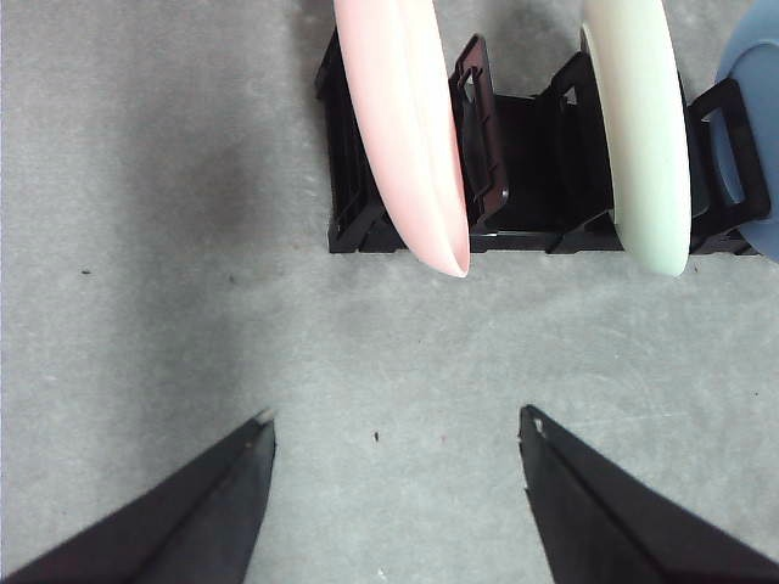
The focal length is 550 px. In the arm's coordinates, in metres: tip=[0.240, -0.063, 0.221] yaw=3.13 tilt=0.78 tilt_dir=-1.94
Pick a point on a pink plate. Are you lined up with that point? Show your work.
Pink plate: pixel (391, 39)
Where the gripper would land if lowered straight down: (279, 469)
Error right in the picture ~ 0.011 m
Error up in the picture ~ 0.157 m
Picture right, in the arm's axes = (cos(yaw), sin(yaw)) = (cos(3.13), sin(3.13)) = (-1.000, 0.012)
Picture up, in the arm's axes = (-sin(yaw), cos(yaw)) = (-0.012, -1.000)
Move = error right * picture right + error up * picture up = 0.011 * (-1.000, 0.012) + 0.157 * (-0.012, -1.000) = (-0.013, -0.157) m
New position = tip + move = (0.240, -0.063) + (-0.013, -0.157) = (0.227, -0.220) m
Length of the move = sqrt((-0.013)**2 + (-0.157)**2) = 0.158 m
Lined up (within 0.02 m)? 0.158 >= 0.02, so no
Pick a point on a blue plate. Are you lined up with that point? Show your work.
Blue plate: pixel (750, 60)
Where the gripper would land if lowered straight down: (279, 469)
Error right in the picture ~ 0.290 m
Error up in the picture ~ 0.271 m
Picture right, in the arm's axes = (cos(yaw), sin(yaw)) = (cos(3.13), sin(3.13)) = (-1.000, 0.012)
Picture up, in the arm's axes = (-sin(yaw), cos(yaw)) = (-0.012, -1.000)
Move = error right * picture right + error up * picture up = 0.290 * (-1.000, 0.012) + 0.271 * (-0.012, -1.000) = (-0.293, -0.268) m
New position = tip + move = (0.240, -0.063) + (-0.293, -0.268) = (-0.053, -0.331) m
Length of the move = sqrt((-0.293)**2 + (-0.268)**2) = 0.397 m
Lined up (within 0.02 m)? 0.397 >= 0.02, so no
